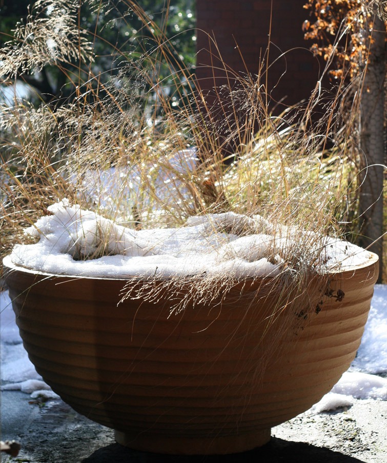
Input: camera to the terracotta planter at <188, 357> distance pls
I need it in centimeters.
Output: Depth: 169.6 cm.
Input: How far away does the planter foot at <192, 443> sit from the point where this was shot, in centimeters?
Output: Approximately 182.6 cm.
